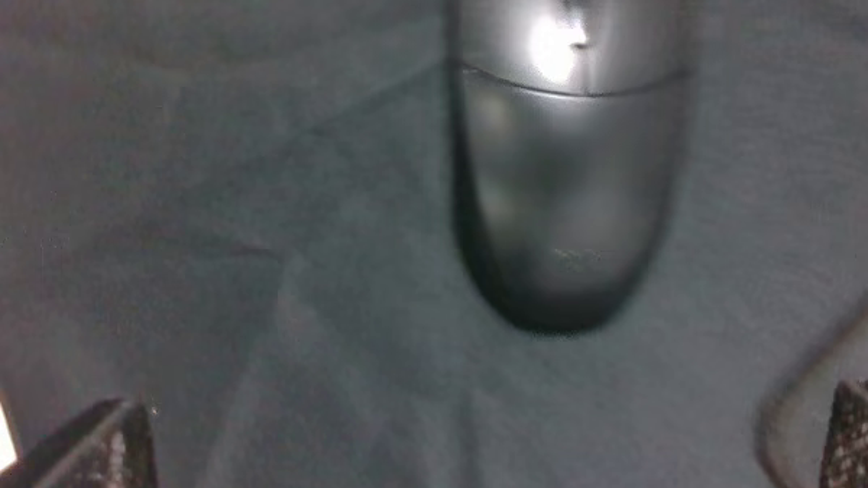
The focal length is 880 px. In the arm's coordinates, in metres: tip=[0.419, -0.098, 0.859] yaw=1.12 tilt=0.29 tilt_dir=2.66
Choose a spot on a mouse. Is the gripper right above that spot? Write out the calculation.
Mouse: at (572, 125)
Spot straight below the gripper: (455, 295)
Error right in the image ≈ 0.025 m
Error up in the image ≈ 0.045 m
Image right, in the arm's axes = (cos(yaw), sin(yaw)) = (cos(1.12), sin(1.12)) = (0.436, 0.900)
Image up, in the arm's axes = (-sin(yaw), cos(yaw)) = (-0.900, 0.436)
Move = error right × image right + error up × image up = 0.025 × (0.436, 0.900) + 0.045 × (-0.900, 0.436) = (-0.030, 0.042) m
Goal = tip + move = (0.419, -0.098) + (-0.030, 0.042) = (0.389, -0.056) m
Length of the move = √((-0.030)² + 0.042²) = 0.052 m
Lined up (within 0.02 m)? 0.052 ≥ 0.02, so no
